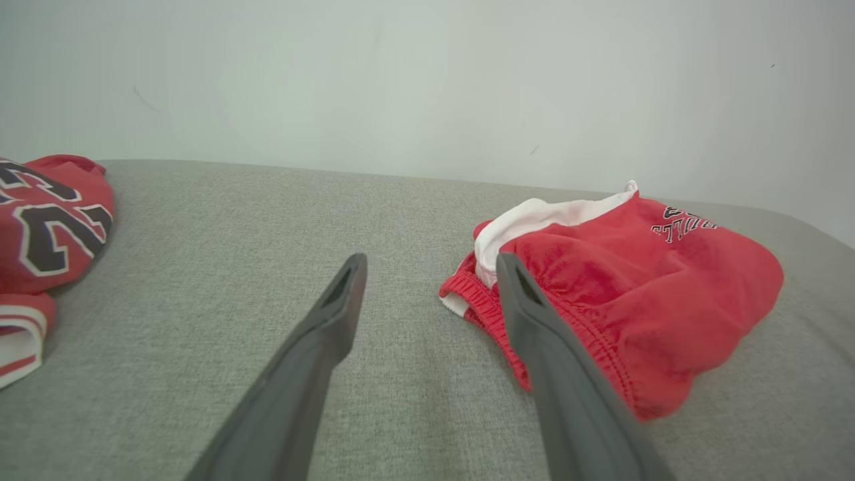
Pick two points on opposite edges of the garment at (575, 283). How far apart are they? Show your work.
True size: about 13.3 cm
Opposite edges: (474, 233), (727, 358)
Apparent size = sqrt((727 - 474)^2 + (358 - 233)^2) = 282 px
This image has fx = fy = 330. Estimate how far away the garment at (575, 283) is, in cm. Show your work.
Distance from the camera = focal length * true size / apparent size = 330 * 13.3 / 282 = 15.6 cm
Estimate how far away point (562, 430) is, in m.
0.061
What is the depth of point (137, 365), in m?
0.135
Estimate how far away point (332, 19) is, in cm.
38.8
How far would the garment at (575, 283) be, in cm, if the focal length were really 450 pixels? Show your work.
Distance from the camera = focal length * true size / apparent size = 450 * 13.3 / 282 = 21.2 cm
